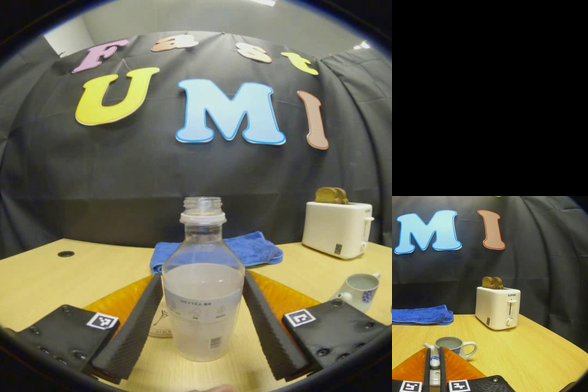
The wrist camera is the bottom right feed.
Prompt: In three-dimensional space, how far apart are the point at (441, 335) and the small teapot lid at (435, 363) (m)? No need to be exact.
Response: ~0.31 meters

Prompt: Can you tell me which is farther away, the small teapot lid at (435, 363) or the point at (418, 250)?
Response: The point at (418, 250)

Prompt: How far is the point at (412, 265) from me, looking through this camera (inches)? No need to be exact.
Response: ~19 inches

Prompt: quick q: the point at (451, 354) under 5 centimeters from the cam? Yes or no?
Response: No

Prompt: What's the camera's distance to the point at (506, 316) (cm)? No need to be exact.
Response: ~44 centimeters

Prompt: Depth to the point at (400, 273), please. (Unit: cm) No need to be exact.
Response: ~47 centimeters

